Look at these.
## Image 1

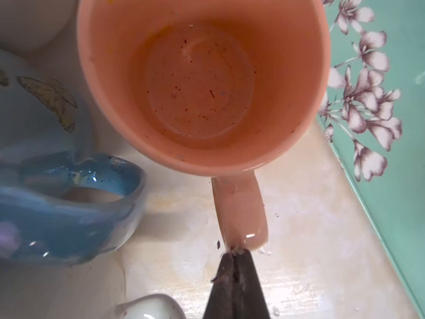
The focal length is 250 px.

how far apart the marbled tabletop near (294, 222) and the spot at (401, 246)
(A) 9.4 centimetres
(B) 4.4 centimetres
(A) 9.4 centimetres
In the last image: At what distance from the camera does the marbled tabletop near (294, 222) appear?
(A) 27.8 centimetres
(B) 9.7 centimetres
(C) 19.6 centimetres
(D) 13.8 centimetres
(C) 19.6 centimetres
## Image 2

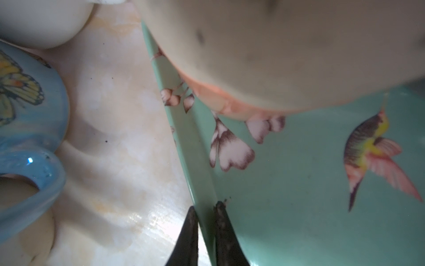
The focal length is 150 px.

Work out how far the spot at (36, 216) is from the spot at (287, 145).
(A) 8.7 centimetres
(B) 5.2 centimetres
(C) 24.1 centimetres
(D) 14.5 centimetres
(D) 14.5 centimetres
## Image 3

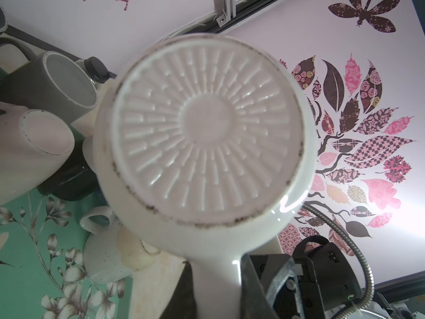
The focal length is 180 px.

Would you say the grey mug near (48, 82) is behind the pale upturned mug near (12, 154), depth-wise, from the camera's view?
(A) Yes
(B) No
(A) Yes
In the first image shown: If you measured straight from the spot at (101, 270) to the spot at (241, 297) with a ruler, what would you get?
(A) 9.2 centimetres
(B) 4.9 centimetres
(A) 9.2 centimetres
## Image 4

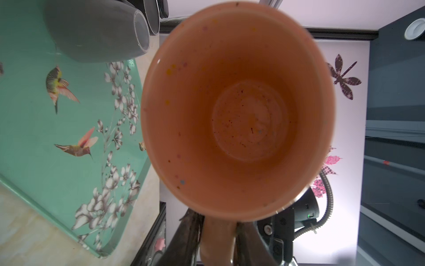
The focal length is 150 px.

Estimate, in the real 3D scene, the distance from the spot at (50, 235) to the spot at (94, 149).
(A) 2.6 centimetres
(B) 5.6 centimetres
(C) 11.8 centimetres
(C) 11.8 centimetres
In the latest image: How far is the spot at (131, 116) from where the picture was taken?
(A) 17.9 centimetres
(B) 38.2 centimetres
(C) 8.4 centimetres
(B) 38.2 centimetres
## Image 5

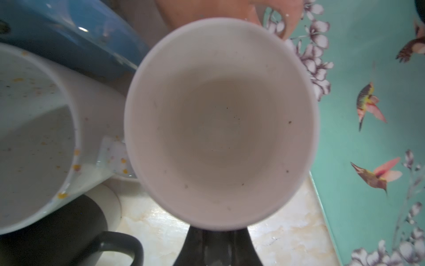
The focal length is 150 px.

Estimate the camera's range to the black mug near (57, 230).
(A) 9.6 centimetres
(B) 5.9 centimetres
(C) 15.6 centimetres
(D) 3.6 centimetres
(A) 9.6 centimetres
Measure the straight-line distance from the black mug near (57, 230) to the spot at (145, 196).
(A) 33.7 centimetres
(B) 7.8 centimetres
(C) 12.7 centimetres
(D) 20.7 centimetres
(B) 7.8 centimetres
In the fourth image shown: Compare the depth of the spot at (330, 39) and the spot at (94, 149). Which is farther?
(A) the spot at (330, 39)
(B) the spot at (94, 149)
(A) the spot at (330, 39)
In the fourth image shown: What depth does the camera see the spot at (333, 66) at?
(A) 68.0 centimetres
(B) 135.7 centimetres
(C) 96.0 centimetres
(A) 68.0 centimetres
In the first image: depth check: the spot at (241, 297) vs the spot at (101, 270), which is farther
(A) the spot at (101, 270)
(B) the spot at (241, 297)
(A) the spot at (101, 270)
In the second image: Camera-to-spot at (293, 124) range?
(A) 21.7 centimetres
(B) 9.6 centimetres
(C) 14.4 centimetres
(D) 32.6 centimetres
(B) 9.6 centimetres
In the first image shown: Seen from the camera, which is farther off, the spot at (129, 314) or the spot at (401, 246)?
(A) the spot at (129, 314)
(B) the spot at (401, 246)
(B) the spot at (401, 246)
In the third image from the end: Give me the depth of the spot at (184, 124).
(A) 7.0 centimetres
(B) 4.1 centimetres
(A) 7.0 centimetres
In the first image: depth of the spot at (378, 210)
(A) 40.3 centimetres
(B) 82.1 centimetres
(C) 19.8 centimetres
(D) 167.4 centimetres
(C) 19.8 centimetres
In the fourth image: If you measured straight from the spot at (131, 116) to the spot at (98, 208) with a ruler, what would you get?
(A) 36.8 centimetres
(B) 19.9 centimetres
(B) 19.9 centimetres
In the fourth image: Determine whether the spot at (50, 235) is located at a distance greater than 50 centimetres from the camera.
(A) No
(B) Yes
(A) No
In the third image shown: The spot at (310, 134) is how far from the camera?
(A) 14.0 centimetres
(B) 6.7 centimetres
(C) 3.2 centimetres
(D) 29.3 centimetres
(B) 6.7 centimetres
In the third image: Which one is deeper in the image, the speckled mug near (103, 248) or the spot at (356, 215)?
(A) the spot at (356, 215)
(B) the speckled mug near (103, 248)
(A) the spot at (356, 215)
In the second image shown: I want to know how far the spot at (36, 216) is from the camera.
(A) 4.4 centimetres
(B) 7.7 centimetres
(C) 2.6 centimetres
(B) 7.7 centimetres
